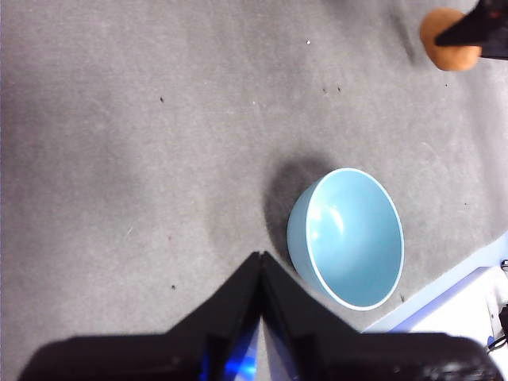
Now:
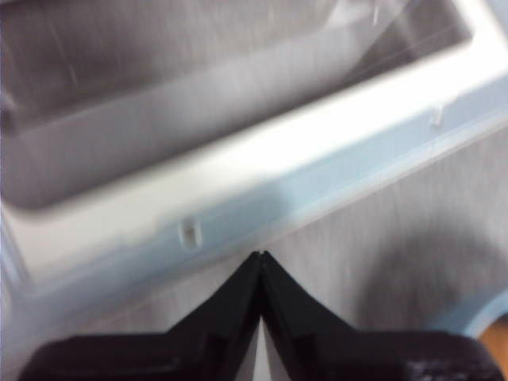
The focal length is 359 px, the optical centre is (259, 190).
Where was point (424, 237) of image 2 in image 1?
[313, 161]
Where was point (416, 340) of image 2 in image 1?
on the gripper
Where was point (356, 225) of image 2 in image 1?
[281, 140]
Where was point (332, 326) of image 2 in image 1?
on the gripper
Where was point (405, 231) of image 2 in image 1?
[304, 154]
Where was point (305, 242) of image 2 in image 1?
[254, 137]
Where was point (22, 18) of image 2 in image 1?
out of view
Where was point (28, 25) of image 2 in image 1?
out of view
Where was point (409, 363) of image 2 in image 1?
on the gripper
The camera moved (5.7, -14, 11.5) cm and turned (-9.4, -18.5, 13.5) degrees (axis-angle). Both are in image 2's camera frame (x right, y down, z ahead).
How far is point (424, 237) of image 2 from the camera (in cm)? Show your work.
Same point in image 1: (313, 161)
Lens distortion: small
Corrected for the turn = (313, 161) rotated by (9.4, 18.5, -13.5) degrees = (428, 65)
Shift in y = 65 − 237 = -172 px
Pixels from centre = 65 − 190 = -125 px
Depth = (focal length × move down − pixels from centre × move ahead) / shift = (359 × (-14) − (-125) × 11.5) / (-172) = (-5026 − (-1437.5)) / (-172) = -3588.5 / (-172) = 20.9 cm
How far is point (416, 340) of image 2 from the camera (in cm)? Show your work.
Same point in image 1: it moves with the camera, so can't triangulate
Depth by eye ≈ 5.5 cm
